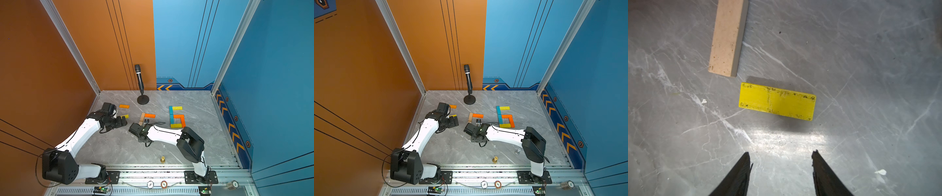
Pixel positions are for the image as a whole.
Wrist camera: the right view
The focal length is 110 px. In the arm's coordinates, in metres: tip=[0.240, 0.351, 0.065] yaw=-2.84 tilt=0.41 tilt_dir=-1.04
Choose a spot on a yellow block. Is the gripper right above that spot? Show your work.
Yellow block: pixel (777, 101)
Spot straight below the gripper: (786, 133)
Error right in the image ≈ -0.009 m
Error up in the image ≈ 0.043 m
Image right, in the arm's axes = (cos(yaw), sin(yaw)) = (cos(-2.84), sin(-2.84)) = (-0.955, -0.297)
Image up, in the arm's axes = (-sin(yaw), cos(yaw)) = (0.297, -0.955)
Move = error right × image right + error up × image up = -0.009 × (-0.955, -0.297) + 0.043 × (0.297, -0.955) = (0.021, -0.038) m
Goal = tip + move = (0.240, 0.351) + (0.021, -0.038) = (0.261, 0.313) m
Distance to move = √(0.021² + (-0.038)²) = 0.043 m
Lined up (within 0.02 m)? 0.043 ≥ 0.02, so no
